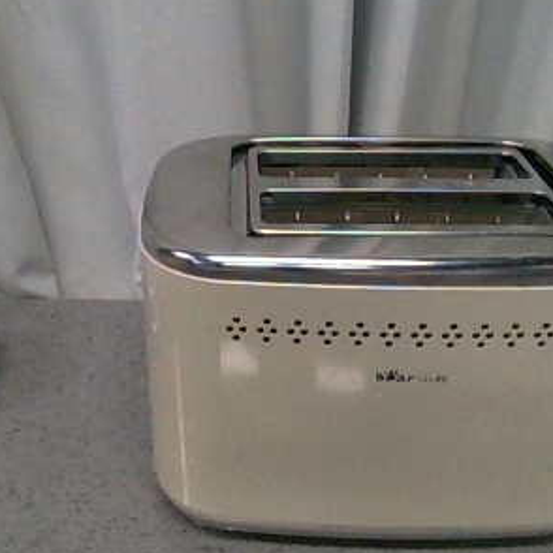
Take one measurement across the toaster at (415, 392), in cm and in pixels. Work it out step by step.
Actual span: about 22.2 cm
Edges: (415, 140), (415, 537)
Span in the image = 537 - 140 = 397 px
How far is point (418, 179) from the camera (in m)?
0.391
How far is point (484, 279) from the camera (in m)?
0.317
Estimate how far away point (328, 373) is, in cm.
34.3
